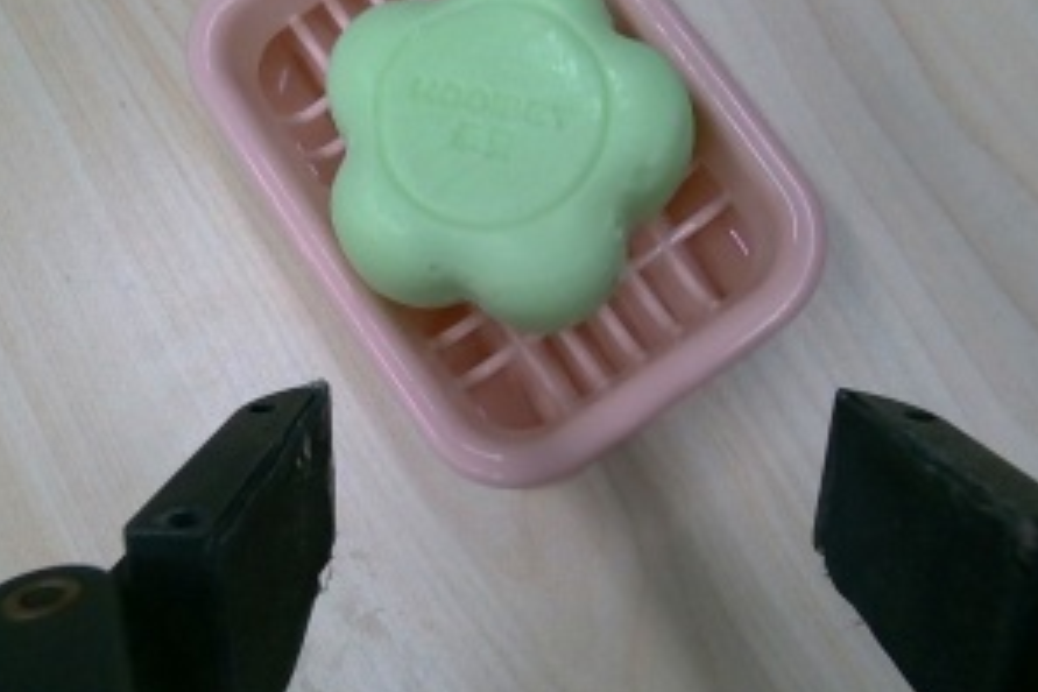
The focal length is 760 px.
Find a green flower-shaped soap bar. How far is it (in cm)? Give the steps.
Pixel: (515, 117)
Endpoints: (347, 145), (690, 145)
Size in the image = 690 - 347 = 343 px
True size ~ 5.7 cm
Depth = focal length * true size / size in the image = 760 * 5.7 / 343 = 12.6 cm
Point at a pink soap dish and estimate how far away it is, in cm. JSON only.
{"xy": [522, 403], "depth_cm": 15.9}
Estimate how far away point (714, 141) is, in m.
0.143
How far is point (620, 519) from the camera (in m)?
0.166
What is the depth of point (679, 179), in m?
0.131
